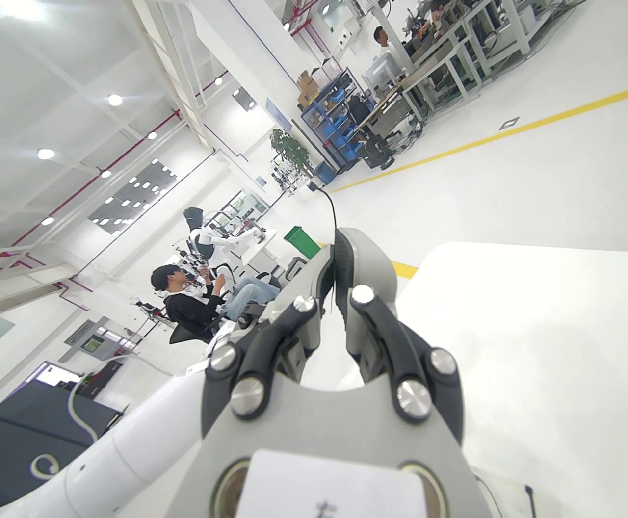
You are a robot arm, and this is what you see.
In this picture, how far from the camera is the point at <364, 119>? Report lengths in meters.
3.645 m
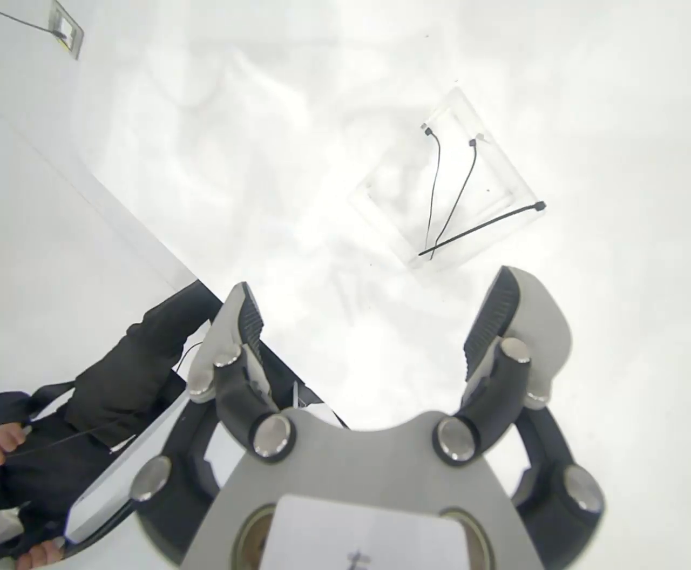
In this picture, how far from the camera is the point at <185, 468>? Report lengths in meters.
0.063 m
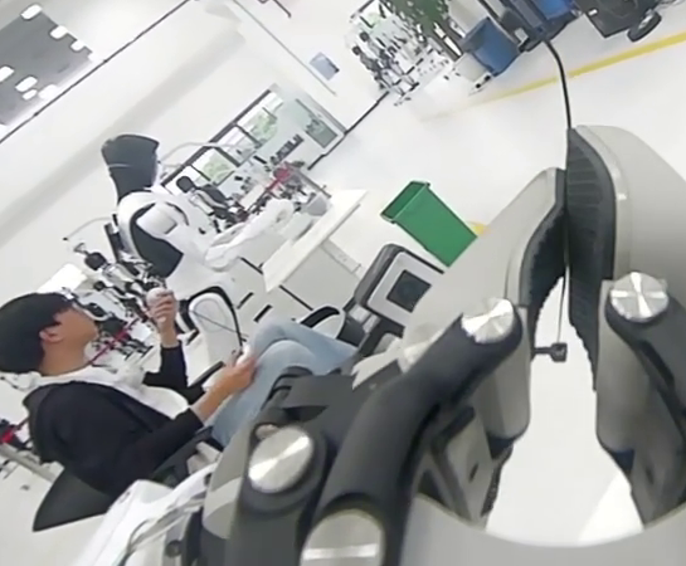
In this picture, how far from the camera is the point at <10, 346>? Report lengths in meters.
2.316 m
